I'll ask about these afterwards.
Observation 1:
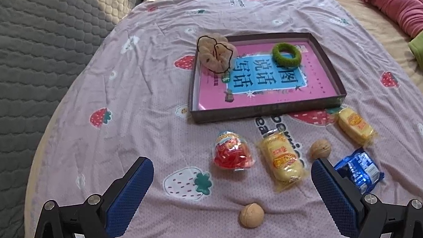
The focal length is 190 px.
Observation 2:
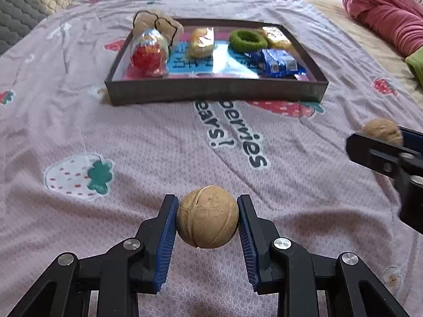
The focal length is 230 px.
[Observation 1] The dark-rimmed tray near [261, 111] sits 33.5 cm from the camera.
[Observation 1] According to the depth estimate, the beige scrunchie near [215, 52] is 41.8 cm from the camera.
